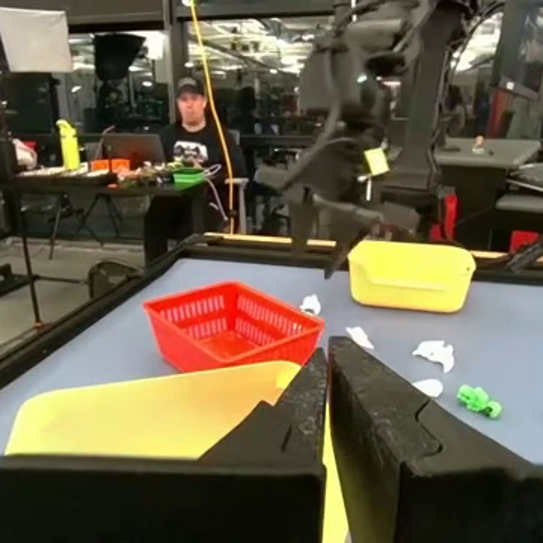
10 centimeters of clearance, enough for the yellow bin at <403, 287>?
no
